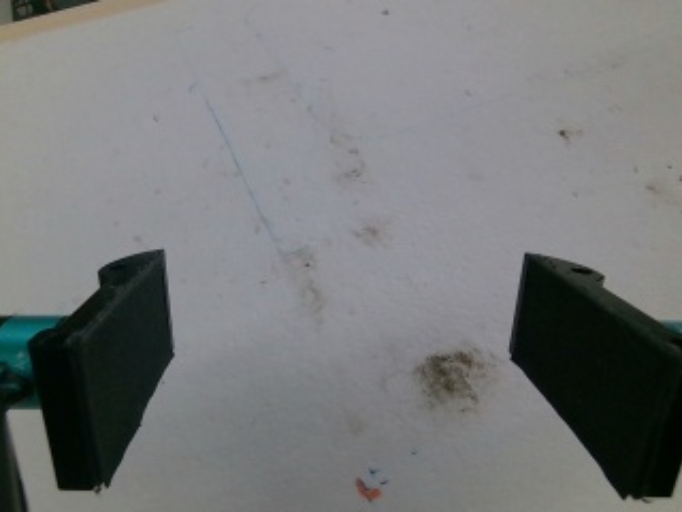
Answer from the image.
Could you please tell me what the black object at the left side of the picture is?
A gripper finger

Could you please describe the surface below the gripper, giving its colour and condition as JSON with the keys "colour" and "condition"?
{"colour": "white or pale grey", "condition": "stained and marked"}

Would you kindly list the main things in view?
Two black gripper fingers, a marked pale surface, dark smudges, a blue line, a small red-orange mark

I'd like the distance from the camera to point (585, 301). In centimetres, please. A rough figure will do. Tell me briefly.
Seen from the camera, point (585, 301) lies at a depth of 9 centimetres.

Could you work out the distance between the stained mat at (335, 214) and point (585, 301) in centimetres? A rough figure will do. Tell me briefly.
Measured in 3D, the distance from the stained mat at (335, 214) to point (585, 301) is 15 centimetres.

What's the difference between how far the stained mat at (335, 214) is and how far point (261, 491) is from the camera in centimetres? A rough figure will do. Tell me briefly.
The extra depth of the stained mat at (335, 214) over point (261, 491) is 7 centimetres.

